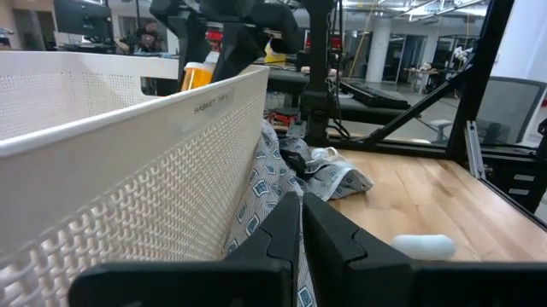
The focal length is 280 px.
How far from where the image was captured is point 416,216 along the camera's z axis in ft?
1.505

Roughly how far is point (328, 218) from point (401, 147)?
0.727m

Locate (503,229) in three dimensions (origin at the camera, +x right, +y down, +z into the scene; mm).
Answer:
(362, 117, 435)

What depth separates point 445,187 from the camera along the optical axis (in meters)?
0.564

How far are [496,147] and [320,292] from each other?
922 millimetres

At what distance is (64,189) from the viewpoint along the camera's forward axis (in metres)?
0.063

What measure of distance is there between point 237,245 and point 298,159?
277mm

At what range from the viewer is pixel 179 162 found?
0.401 ft

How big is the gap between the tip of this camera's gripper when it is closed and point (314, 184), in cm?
37.8

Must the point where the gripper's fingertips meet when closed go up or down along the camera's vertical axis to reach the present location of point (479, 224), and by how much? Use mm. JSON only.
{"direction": "down", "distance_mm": 92}

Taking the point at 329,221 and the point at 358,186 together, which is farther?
the point at 358,186

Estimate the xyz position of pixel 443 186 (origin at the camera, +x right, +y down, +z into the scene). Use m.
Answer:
(0.345, 0.063, 0.568)

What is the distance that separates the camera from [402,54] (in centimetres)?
415.5

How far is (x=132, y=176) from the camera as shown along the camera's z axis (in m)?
0.089

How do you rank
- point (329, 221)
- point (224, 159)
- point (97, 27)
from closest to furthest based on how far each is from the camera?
point (329, 221), point (224, 159), point (97, 27)

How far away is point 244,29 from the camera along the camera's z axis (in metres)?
0.295

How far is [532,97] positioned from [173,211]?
10.072 feet

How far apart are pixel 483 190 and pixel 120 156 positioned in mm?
672

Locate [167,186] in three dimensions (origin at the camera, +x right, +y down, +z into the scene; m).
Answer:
(-0.046, 0.013, 0.117)

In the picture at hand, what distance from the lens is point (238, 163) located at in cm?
24.8

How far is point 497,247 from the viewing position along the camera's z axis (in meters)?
0.393

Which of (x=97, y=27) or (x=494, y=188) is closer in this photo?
(x=494, y=188)

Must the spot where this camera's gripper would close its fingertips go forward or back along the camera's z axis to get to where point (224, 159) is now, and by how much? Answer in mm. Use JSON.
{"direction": "forward", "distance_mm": 92}

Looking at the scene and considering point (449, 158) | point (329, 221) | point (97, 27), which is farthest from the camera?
point (97, 27)

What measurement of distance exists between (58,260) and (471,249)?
1.537 ft

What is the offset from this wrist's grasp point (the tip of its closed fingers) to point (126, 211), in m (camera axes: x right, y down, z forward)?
(-0.060, -0.001, -0.019)

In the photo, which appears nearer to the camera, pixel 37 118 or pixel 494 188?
pixel 37 118
